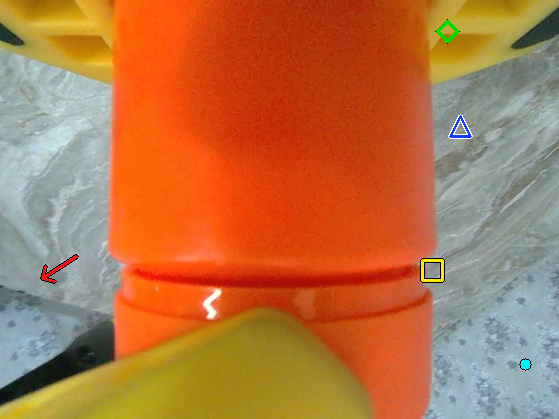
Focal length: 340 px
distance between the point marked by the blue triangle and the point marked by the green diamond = 12.7 inches.
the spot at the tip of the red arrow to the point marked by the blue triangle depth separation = 6.2 inches.
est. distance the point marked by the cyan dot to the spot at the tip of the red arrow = 26.6 inches.
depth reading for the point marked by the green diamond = 2.3 inches.
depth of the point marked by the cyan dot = 17.6 inches.
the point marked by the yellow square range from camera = 18.3 inches.
